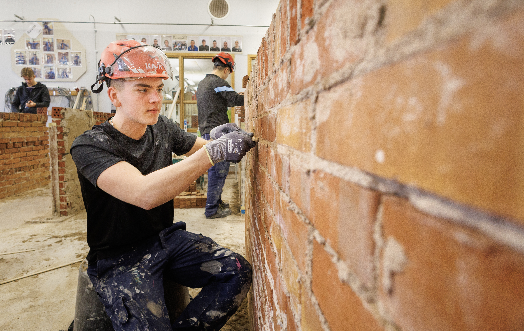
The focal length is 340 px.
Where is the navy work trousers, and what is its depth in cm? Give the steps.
Pixel: (215, 184)
Endpoints: (208, 134), (213, 214)
Apparent size = √((213 − 208)² + (214 − 134)²) = 80 px
True size ≈ 76.4 cm
Distance = focal length × true size / apparent size = 340 × 76.4 / 80 = 324.7 cm
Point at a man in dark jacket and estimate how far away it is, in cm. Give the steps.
Pixel: (212, 119)
Endpoints: (214, 217), (218, 53)
Apparent size = √((218 − 214)² + (217 − 53)²) = 164 px
True size ≈ 158.0 cm
Distance = focal length × true size / apparent size = 340 × 158.0 / 164 = 327.6 cm
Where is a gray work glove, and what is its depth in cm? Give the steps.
Pixel: (229, 147)
Endpoints: (207, 153), (255, 142)
Apparent size = √((255 − 207)² + (153 − 142)²) = 49 px
True size ≈ 20.7 cm
Distance = focal length × true size / apparent size = 340 × 20.7 / 49 = 143.6 cm
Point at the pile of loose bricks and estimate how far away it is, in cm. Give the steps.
Pixel: (190, 198)
Endpoints: (173, 202), (207, 195)
Apparent size = √((207 − 173)² + (202 − 195)²) = 35 px
True size ≈ 38.0 cm
Distance = focal length × true size / apparent size = 340 × 38.0 / 35 = 369.1 cm
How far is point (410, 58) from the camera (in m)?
0.592
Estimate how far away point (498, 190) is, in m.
0.540
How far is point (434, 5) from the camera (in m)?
0.573
